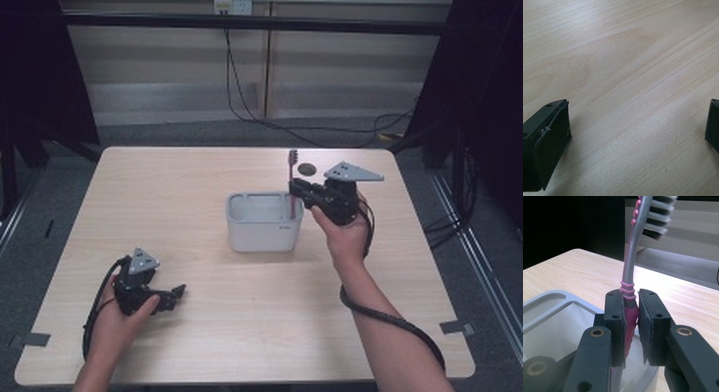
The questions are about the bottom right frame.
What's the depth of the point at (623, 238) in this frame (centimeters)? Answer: 142.3 cm.
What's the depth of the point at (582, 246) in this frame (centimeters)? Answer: 120.3 cm.
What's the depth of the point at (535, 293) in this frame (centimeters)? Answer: 41.0 cm.
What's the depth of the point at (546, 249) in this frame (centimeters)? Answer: 101.5 cm.
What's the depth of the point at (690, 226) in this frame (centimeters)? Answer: 130.2 cm.
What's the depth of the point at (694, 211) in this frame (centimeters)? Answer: 123.2 cm.
